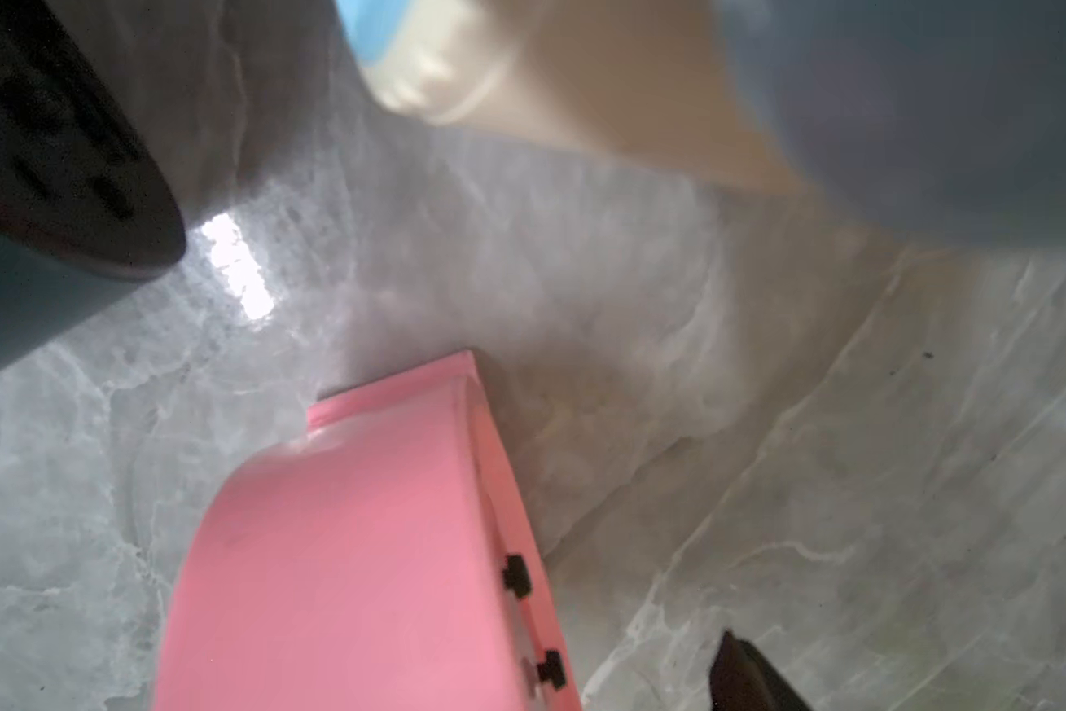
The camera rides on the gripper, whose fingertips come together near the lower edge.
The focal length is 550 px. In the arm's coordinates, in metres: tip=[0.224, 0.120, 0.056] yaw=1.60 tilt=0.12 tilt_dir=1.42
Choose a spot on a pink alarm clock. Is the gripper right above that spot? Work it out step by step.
Pink alarm clock: at (348, 602)
Spot straight below the gripper: (477, 470)
Offset right in the image ≈ -0.021 m
Offset up in the image ≈ 0.031 m (measured in the arm's xy plane; from this camera angle, the point appears below the landing spot)
Image right, in the arm's axes = (cos(yaw), sin(yaw)) = (cos(1.60), sin(1.60)) = (-0.029, 1.000)
Image up, in the arm's axes = (-sin(yaw), cos(yaw)) = (-1.000, -0.029)
Move = offset right × image right + offset up × image up = -0.021 × (-0.029, 1.000) + 0.031 × (-1.000, -0.029) = (-0.030, -0.022) m
Target = tip + move = (0.224, 0.120) + (-0.030, -0.022) = (0.194, 0.098) m
Length of the move = √((-0.030)² + (-0.022)²) = 0.037 m
Lined up (within 0.02 m)? 0.037 ≥ 0.02, so no
